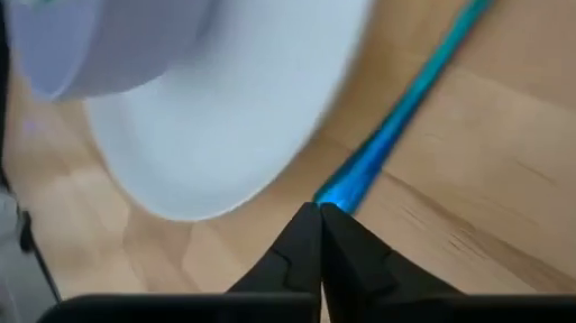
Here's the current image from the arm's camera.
In the comparison between the point at (90, 109) and the point at (487, 7), the closer to the camera is the point at (487, 7).
In the comparison between the point at (312, 137) and the point at (129, 3), the closer to the camera is the point at (129, 3).
In the comparison between the point at (313, 40) and the point at (504, 310), the closer to the camera is the point at (504, 310).
From where the picture was taken, the point at (364, 149) is about 15.3cm away.
Going straight from the point at (364, 149) to the point at (487, 7) covers 6.7cm.
The distance of the point at (129, 3) from the point at (312, 137) is about 9.5cm.
